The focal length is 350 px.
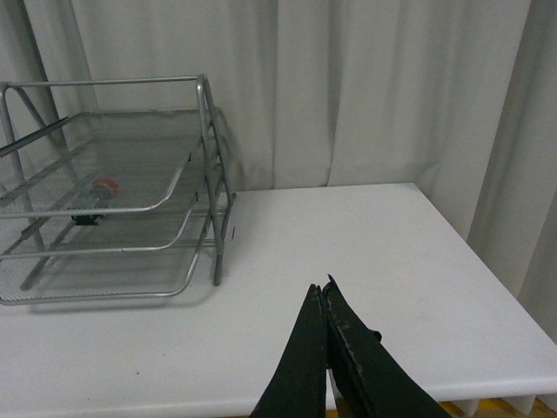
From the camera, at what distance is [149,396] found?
0.357 metres

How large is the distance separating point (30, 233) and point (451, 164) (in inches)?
28.88

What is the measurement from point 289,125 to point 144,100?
271 mm

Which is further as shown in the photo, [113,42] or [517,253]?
[517,253]

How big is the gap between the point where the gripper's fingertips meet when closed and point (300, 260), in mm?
449

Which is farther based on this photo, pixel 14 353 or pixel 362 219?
pixel 362 219

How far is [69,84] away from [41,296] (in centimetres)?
30.7

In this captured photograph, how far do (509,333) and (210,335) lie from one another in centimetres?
36.2

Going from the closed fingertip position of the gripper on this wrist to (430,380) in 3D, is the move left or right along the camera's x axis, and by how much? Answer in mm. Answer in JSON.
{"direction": "right", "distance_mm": 152}

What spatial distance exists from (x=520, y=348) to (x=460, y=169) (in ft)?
1.224

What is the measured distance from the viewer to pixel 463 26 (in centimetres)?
59.4

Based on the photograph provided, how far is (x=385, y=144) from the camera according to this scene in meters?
0.710

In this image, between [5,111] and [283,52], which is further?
[283,52]

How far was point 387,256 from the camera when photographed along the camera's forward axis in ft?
1.801

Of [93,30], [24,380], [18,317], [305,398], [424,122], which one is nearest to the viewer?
[305,398]

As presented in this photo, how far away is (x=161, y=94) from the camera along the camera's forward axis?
24.70 inches

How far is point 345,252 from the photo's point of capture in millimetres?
561

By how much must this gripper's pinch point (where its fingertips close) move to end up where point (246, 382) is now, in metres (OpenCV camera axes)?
(-0.042, 0.158, 0.267)

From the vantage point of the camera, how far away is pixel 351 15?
56.8 centimetres

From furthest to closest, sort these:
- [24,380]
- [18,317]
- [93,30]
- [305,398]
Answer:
[93,30] → [18,317] → [24,380] → [305,398]

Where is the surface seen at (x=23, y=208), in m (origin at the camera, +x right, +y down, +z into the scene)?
(-0.314, -0.006, 0.423)

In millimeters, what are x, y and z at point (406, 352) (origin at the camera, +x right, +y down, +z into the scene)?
(146, 159, 395)

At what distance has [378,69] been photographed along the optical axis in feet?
2.022

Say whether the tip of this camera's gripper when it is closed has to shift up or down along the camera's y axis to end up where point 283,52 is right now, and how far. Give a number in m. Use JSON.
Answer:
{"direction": "up", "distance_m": 0.299}

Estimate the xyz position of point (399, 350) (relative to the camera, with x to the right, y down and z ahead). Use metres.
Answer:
(0.138, 0.158, 0.397)

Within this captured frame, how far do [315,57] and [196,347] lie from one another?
19.81 inches

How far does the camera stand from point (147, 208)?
0.371 metres
